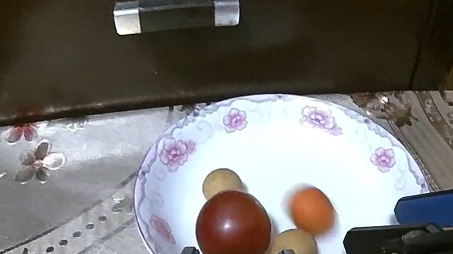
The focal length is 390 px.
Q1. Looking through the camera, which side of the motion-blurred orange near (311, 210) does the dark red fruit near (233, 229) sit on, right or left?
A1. left

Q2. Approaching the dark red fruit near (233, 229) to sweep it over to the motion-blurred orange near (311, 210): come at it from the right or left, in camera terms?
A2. left

